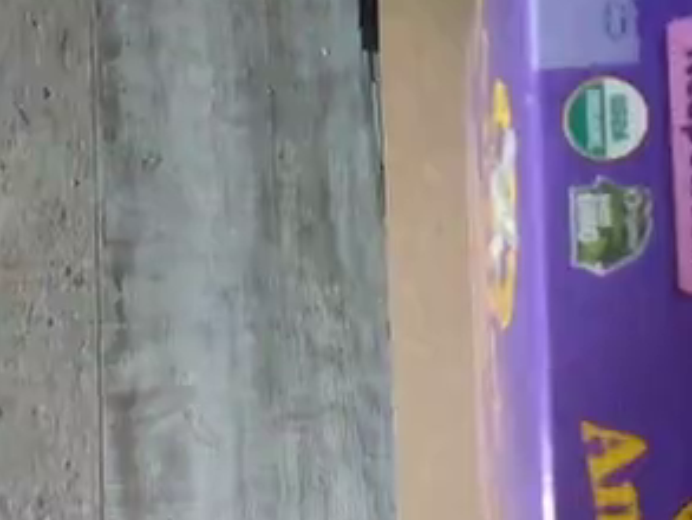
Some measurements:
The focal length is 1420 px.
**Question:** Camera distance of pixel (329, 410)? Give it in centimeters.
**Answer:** Roughly 43.0 cm from the viewpoint.

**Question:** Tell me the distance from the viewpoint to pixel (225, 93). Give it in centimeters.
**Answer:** 44.4 cm.

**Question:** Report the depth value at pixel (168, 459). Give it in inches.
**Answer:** Estimated at 16.9 in.

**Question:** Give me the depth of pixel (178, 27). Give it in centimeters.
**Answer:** About 44.7 cm from the camera.

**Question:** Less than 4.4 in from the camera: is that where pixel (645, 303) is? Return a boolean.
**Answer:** False

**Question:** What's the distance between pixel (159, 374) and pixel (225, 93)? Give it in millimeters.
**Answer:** The distance is about 89 mm.

